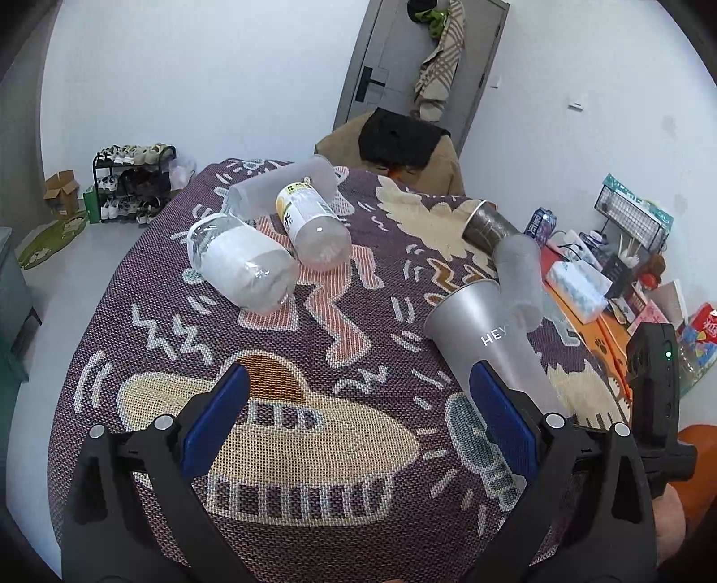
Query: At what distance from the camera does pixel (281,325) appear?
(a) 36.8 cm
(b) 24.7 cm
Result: b
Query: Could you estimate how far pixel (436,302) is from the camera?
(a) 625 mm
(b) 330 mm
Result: b
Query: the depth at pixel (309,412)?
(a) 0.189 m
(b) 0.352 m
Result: a
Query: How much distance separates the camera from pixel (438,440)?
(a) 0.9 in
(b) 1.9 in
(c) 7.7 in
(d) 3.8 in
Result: c
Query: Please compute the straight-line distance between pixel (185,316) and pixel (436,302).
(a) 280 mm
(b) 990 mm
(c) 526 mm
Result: a
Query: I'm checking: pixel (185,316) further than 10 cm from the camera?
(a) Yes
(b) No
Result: a
